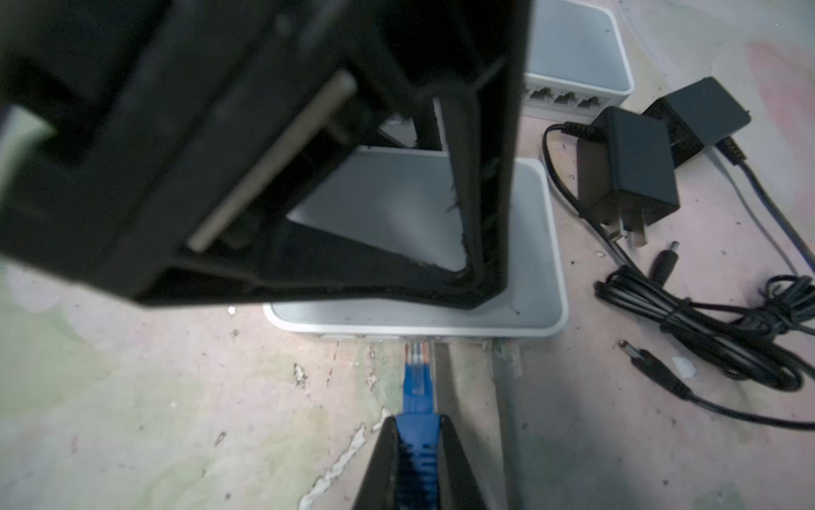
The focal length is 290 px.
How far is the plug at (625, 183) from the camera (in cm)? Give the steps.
Physical size ≈ 6.6 cm
Endpoints: (613, 106), (636, 245)
Size in pixels = √((636 − 613)² + (245 − 106)²) = 141 px
Distance from the camera = focal length × physical size / size in pixels = 290 × 6.6 / 141 = 13.6 cm
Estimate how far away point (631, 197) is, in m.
0.130
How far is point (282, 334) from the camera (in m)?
0.112
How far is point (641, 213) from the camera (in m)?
0.135
